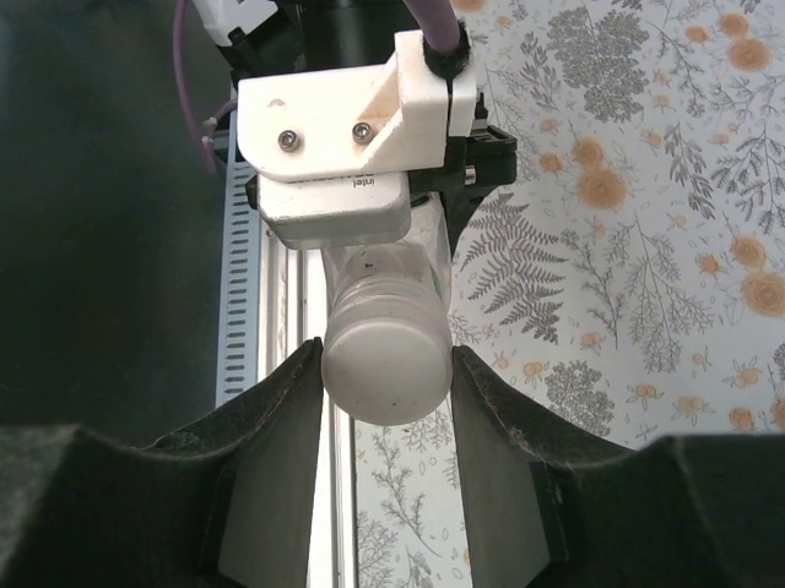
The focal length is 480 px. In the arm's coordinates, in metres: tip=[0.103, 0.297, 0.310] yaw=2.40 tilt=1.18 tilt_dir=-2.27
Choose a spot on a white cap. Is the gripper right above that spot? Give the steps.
White cap: at (383, 365)
Where the gripper would land: (389, 354)
Gap right in the image ~ 0.000 m
Gap up in the image ~ -0.006 m
Image right, in the arm's axes = (cos(yaw), sin(yaw)) = (cos(2.40), sin(2.40)) = (-0.737, 0.675)
Image up, in the arm's axes = (-sin(yaw), cos(yaw)) = (-0.675, -0.737)
Move = gap right * image right + gap up * image up = 0.000 * (-0.737, 0.675) + (-0.006) * (-0.675, -0.737) = (0.004, 0.004) m
Target = tip + move = (0.103, 0.297) + (0.004, 0.004) = (0.107, 0.301) m
Length of the move = sqrt(0.004**2 + 0.004**2) = 0.006 m
Lined up (within 0.02 m)? 0.006 < 0.02, so yes
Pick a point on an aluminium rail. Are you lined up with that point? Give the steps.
Aluminium rail: at (239, 306)
Where the gripper would land: (389, 354)
Gap right in the image ~ -0.186 m
Gap up in the image ~ 0.107 m
Image right, in the arm's axes = (cos(yaw), sin(yaw)) = (cos(2.40), sin(2.40)) = (-0.737, 0.675)
Image up, in the arm's axes = (-sin(yaw), cos(yaw)) = (-0.675, -0.737)
Move = gap right * image right + gap up * image up = -0.186 * (-0.737, 0.675) + 0.107 * (-0.675, -0.737) = (0.065, -0.204) m
Target = tip + move = (0.103, 0.297) + (0.065, -0.204) = (0.168, 0.093) m
Length of the move = sqrt(0.065**2 + (-0.204)**2) = 0.214 m
Lined up (within 0.02 m)? 0.214 >= 0.02, so no
